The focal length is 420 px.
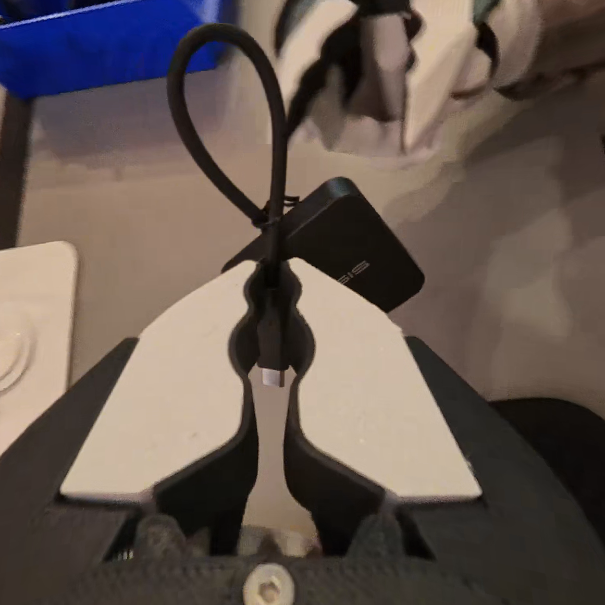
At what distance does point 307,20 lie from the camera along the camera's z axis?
8.50 inches

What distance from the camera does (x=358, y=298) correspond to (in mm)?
108

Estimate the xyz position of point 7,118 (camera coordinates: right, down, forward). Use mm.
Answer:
(-373, -231, 498)

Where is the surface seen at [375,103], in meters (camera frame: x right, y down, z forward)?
(0.042, -0.120, 0.255)

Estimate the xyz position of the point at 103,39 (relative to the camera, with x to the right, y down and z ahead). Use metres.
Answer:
(-0.201, -0.264, 0.406)

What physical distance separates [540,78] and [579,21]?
0.07m

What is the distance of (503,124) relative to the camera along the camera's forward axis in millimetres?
379

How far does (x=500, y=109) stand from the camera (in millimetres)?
381

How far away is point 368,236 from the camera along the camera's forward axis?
0.15 metres

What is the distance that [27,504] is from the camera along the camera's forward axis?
0.193 ft

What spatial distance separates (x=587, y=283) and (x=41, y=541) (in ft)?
1.25

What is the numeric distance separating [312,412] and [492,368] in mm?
296

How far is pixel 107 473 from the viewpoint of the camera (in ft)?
0.21

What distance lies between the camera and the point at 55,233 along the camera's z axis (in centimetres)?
44.2

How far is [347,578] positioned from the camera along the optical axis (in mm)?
51
